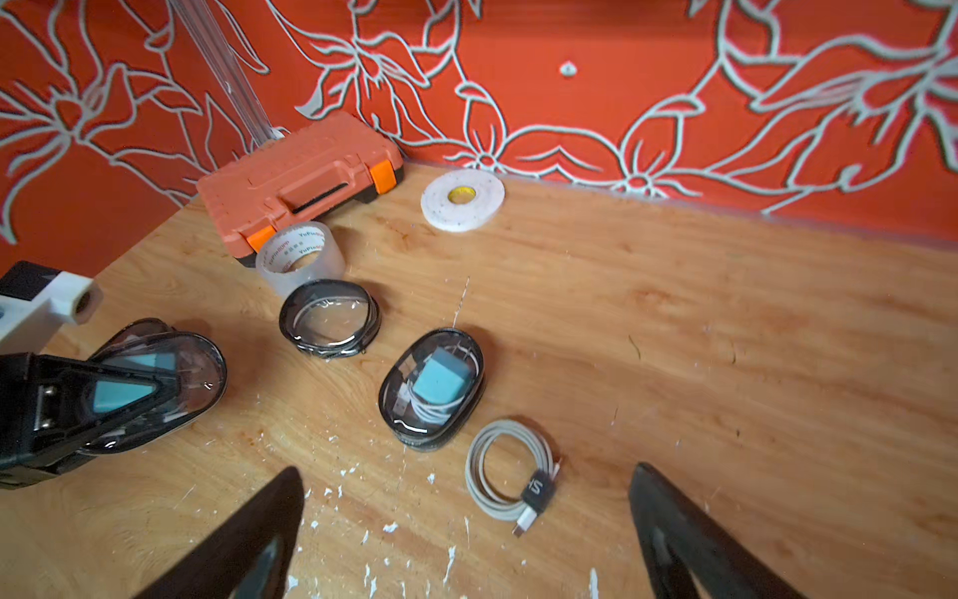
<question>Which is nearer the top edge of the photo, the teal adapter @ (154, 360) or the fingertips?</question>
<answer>The teal adapter @ (154, 360) is nearer the top of the photo than the fingertips.</answer>
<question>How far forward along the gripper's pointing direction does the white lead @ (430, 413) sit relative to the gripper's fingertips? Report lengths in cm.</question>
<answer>15.2 cm forward.</answer>
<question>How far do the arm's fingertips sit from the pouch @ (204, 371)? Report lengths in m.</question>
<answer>Estimated at 0.302 m.</answer>
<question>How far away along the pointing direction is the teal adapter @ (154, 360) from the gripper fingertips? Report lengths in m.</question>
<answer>It's 0.153 m.</answer>
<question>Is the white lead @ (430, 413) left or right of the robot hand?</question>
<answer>Left, as far as I can tell.</answer>
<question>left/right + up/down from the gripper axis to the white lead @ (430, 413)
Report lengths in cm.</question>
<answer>The gripper should go 3.5 cm left and 12.8 cm down.</answer>
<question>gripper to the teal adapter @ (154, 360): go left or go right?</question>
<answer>That's left.</answer>
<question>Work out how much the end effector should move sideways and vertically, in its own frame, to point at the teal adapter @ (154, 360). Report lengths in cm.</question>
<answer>It's 25.4 cm left and 7.8 cm down.</answer>
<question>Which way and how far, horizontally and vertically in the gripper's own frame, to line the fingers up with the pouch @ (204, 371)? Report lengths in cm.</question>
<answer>The in-plane displacement from the gripper axis to the pouch @ (204, 371) amounts to 23.1 cm left and 9.9 cm down.</answer>
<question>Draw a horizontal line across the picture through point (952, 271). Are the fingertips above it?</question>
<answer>No.</answer>
